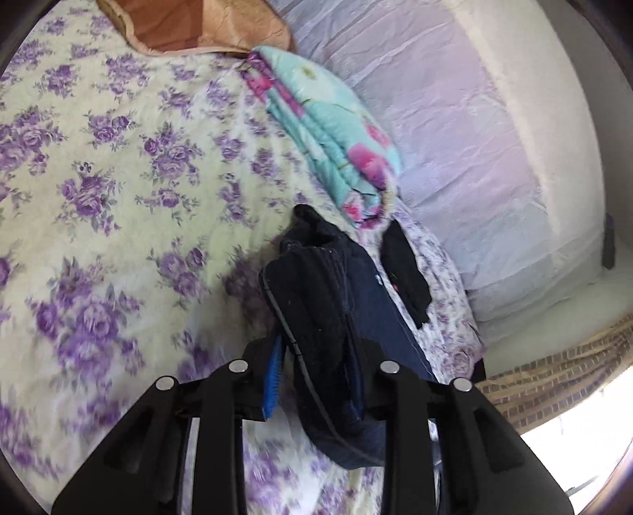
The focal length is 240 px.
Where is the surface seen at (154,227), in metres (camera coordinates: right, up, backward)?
(-0.121, 0.025, -0.157)

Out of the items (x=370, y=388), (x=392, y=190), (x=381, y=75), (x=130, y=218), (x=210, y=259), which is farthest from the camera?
(x=381, y=75)

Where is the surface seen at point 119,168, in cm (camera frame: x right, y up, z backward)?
(-15.4, 7.4, -13.8)

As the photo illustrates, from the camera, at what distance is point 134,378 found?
10.5 centimetres

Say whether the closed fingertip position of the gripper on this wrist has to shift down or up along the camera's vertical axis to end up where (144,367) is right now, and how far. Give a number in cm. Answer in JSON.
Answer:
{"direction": "down", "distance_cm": 3.1}

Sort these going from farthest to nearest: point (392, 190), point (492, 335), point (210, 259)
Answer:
point (492, 335)
point (392, 190)
point (210, 259)

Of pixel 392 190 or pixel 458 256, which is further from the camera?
pixel 458 256

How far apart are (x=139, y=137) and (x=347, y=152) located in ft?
1.172

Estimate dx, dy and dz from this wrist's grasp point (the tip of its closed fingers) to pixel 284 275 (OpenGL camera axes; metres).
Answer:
(-0.015, 0.027, -0.001)

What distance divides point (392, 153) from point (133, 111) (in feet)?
2.158

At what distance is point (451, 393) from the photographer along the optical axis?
61 millimetres

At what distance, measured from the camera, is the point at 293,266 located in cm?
13.3

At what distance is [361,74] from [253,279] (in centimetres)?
76.3

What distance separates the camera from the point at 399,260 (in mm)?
651

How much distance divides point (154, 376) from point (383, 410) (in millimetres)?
135

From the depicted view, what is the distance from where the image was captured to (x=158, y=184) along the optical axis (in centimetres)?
16.8

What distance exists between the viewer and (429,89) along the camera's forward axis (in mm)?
574

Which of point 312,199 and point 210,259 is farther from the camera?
point 312,199

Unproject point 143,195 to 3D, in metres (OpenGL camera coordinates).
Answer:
(-0.135, 0.052, -0.154)

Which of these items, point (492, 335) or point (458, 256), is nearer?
point (458, 256)

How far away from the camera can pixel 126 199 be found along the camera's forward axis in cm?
14.1

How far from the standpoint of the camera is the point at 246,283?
220 millimetres

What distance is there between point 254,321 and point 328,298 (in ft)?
0.362

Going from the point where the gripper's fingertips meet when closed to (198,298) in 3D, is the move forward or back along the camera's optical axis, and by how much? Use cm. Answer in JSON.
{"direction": "forward", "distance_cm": 4.1}

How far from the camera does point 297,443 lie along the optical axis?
0.176 m

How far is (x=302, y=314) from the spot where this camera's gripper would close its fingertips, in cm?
1.3

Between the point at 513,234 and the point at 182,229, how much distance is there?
1.061 m
